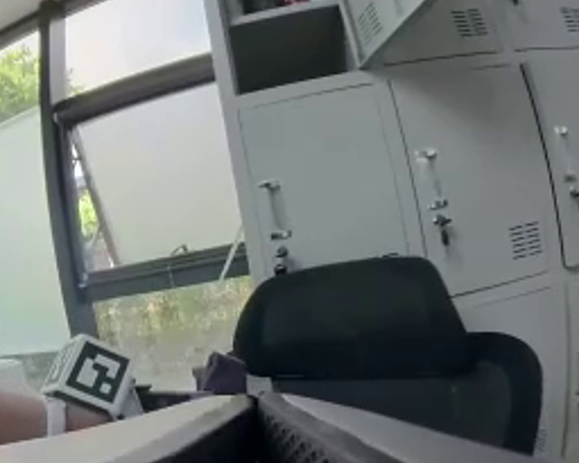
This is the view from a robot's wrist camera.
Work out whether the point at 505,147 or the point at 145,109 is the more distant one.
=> Farther: the point at 145,109
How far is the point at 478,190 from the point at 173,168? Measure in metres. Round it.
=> Somewhere around 1.24 meters.
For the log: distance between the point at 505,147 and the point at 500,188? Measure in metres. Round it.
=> Just about 0.08 meters.
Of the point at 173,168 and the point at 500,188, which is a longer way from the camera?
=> My answer is the point at 173,168.
